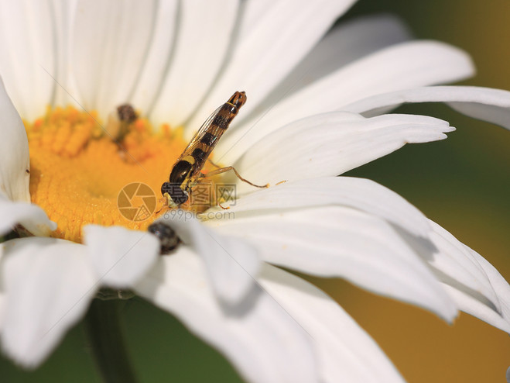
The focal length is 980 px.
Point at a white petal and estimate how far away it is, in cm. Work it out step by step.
Location: (344, 253)
Opposite edges: (210, 222), (456, 308)
Apparent span = √((456 − 210)² + (308 − 222)²) = 261 px
Physical span ≈ 1.9 cm
Depth = focal length × physical span ÷ apparent span = 980 × 1.9 ÷ 261 = 7.1 cm
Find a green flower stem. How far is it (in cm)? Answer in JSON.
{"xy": [114, 360], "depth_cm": 8.1}
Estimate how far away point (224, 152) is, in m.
0.10
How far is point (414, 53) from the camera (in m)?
0.10
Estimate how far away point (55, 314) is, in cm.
6.6
